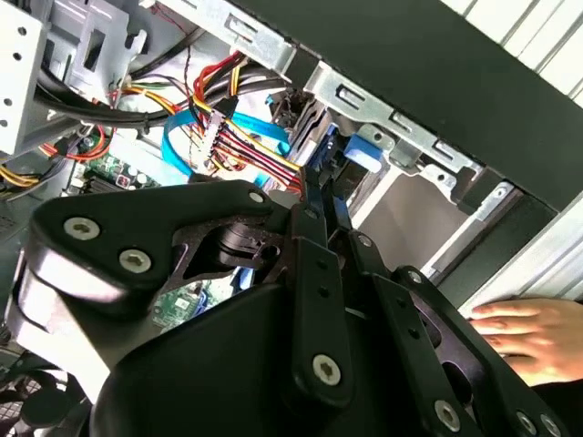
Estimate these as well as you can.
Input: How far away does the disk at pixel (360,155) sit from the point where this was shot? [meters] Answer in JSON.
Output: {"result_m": 0.156}
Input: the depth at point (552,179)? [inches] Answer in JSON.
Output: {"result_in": 5.8}
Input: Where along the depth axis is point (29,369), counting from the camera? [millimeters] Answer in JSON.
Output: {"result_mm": 341}
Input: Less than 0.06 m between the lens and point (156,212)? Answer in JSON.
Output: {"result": false}
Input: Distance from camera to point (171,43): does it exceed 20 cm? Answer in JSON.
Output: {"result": true}
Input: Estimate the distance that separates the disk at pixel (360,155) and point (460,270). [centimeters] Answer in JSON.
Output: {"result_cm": 7.3}
